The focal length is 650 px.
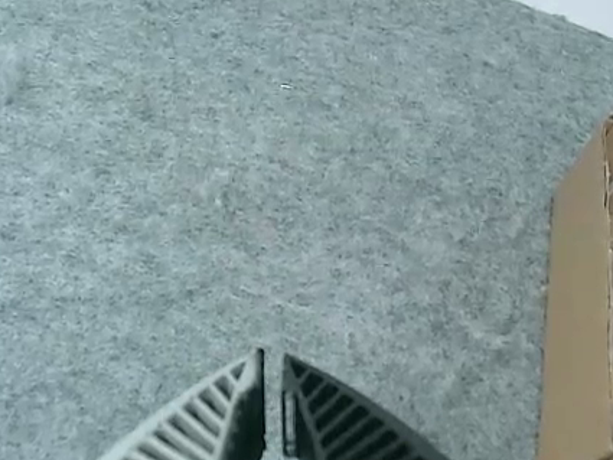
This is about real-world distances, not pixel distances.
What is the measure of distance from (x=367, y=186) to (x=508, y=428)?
158 millimetres

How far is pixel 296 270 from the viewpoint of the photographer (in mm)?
356

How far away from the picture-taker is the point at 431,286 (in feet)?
1.203

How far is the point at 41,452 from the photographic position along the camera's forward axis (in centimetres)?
28.8

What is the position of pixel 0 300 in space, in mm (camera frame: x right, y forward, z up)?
(-144, 316, -34)

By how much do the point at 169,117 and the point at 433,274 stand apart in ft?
0.582

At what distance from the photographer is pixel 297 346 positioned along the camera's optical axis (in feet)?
1.121

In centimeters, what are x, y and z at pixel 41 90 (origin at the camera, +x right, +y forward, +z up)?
(-14.9, 38.2, 7.8)

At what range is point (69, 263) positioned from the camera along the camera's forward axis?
1.088 feet

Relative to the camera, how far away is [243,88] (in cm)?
40.9

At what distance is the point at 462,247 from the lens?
15.06 inches

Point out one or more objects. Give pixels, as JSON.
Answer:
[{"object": "box", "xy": [573, 355]}]

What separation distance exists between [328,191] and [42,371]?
179 mm

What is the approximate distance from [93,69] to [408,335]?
0.239m

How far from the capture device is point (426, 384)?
1.115 feet
